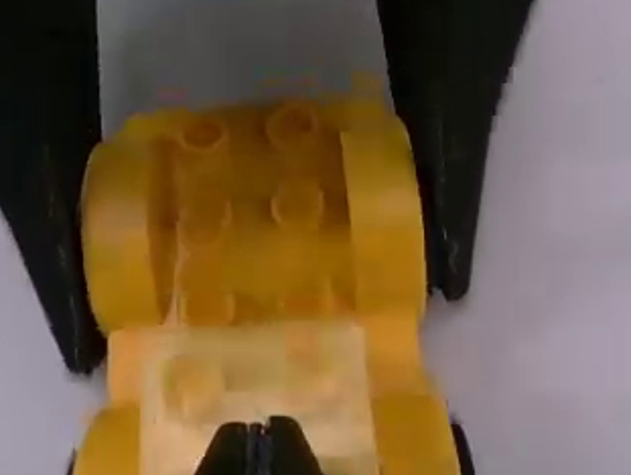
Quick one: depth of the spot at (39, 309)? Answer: In this image, the depth of the spot at (39, 309) is roughly 152 millimetres.
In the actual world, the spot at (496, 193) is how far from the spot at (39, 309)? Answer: A string stretched from the spot at (496, 193) to the spot at (39, 309) would measure 91 millimetres.
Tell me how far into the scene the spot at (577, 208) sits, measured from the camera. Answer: The camera sees the spot at (577, 208) at a depth of 156 millimetres.
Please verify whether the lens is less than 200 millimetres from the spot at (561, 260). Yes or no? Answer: Yes
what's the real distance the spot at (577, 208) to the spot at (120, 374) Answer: The Euclidean distance from the spot at (577, 208) to the spot at (120, 374) measures 91 millimetres.
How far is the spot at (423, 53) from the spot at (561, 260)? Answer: The real-world distance between the spot at (423, 53) and the spot at (561, 260) is approximately 56 millimetres.
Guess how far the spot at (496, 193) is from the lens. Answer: The depth at the spot at (496, 193) is 157 millimetres.
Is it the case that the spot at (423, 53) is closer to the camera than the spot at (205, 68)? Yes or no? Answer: Yes
